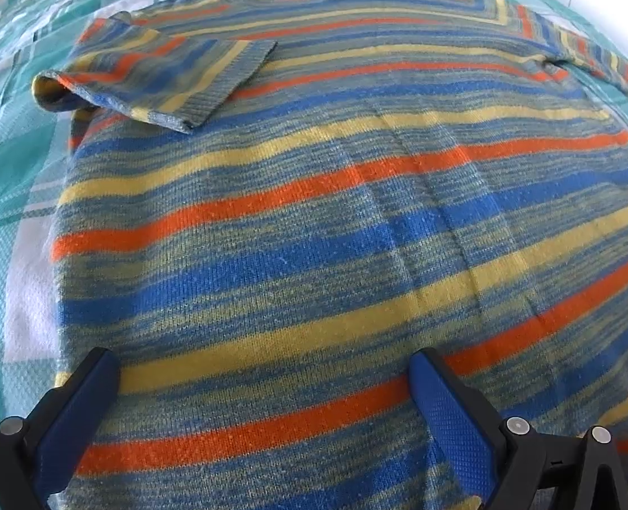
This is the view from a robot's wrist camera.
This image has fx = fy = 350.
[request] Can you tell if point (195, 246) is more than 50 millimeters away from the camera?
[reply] yes
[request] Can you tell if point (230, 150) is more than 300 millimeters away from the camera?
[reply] no
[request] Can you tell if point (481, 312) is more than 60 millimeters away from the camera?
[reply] yes
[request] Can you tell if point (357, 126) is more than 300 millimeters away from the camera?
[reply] no
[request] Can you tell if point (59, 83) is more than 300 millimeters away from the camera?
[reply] no
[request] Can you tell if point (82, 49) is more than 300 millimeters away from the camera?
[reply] no
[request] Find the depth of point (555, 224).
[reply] about 125 millimeters
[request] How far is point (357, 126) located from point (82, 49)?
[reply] about 194 millimeters
